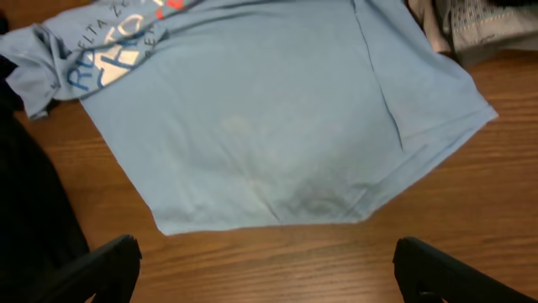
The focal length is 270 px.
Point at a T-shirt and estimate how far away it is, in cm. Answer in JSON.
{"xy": [284, 108], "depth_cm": 35.9}
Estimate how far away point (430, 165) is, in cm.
32.6
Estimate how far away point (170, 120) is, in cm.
38.9
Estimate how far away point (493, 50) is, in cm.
28.7
